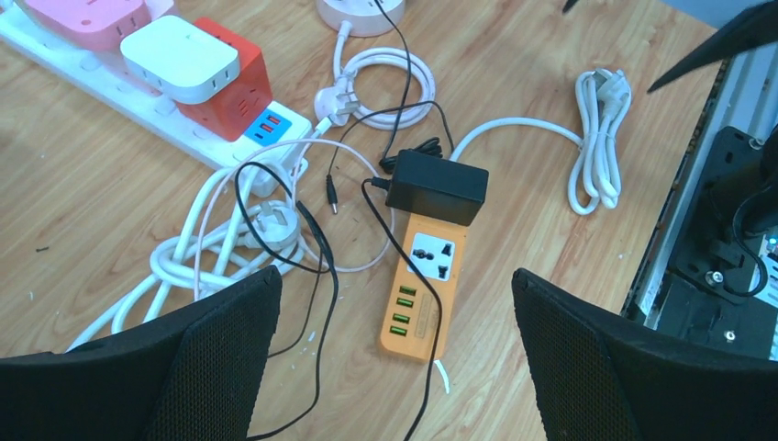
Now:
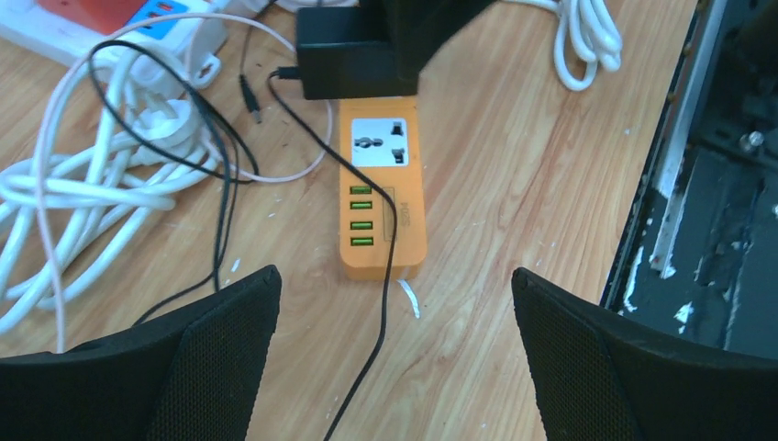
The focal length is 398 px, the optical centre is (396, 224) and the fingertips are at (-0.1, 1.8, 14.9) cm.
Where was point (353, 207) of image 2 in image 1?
[399, 302]
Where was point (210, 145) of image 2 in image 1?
[300, 241]
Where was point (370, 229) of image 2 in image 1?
[406, 323]
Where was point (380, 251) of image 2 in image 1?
[409, 342]
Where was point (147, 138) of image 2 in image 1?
[264, 239]
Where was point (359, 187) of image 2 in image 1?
[406, 288]
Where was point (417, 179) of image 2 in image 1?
[452, 292]
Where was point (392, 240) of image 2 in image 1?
[421, 337]
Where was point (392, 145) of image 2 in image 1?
[439, 262]
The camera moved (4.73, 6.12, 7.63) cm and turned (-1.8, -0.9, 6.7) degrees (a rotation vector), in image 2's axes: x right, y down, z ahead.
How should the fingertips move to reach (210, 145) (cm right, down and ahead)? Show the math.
Same point in image 1: (300, 241)
Lens distortion: small
Without the rotation = (300, 241) rotated by (1.8, 0.9, -6.7) degrees = (309, 239)
Disparity in x = 309 − 210 = 99 px
Pixels from centre = 309 − 396 = -87 px
Depth = (focal length × move right − pixels from centre × move ahead) / disparity = (398 × 4.73 − (-87) × 7.63) / 99 = (1882.54 − (-663.81)) / 99 = 2546.35 / 99 = 25.7 cm
Right of the camera = (x − centre x) × depth / focal length = (210 − 396) × 25.7 / 398 = -12.0 cm
Down from the camera = (y − centre y) × depth / focal length = (145 − 224) × 25.7 / 398 = -5.1 cm
From the fingertips = (right, down, depth) − fingertips = (-12.0, -5.1, 25.7) − (-0.1, 1.8, 14.9) = (-11.9, -6.9, 10.8) cm
Between the fingers? no
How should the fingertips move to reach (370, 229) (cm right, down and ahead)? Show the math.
Same point in image 1: (406, 323)
Lens distortion: small
Without the rotation = (406, 323) rotated by (1.8, 0.9, -6.7) degrees = (423, 308)
Disparity in y = 308 − 229 = 79 px
Pixels from centre = 308 − 224 = 84 px
Depth = (focal length × move down − pixels from centre × move ahead) / disparity = (398 × 6.12 − 84 × 7.63) / 79 = (2435.76 − 640.92) / 79 = 1794.84 / 79 = 22.7 cm
Right of the camera = (x − centre x) × depth / focal length = (370 − 396) × 22.7 / 398 = -1.5 cm
Down from the camera = (y − centre y) × depth / focal length = (229 − 224) × 22.7 / 398 = 0.3 cm
From the fingertips = (right, down, depth) − fingertips = (-1.5, 0.3, 22.7) − (-0.1, 1.8, 14.9) = (-1.4, -1.5, 7.8) cm
Between the fingers? no
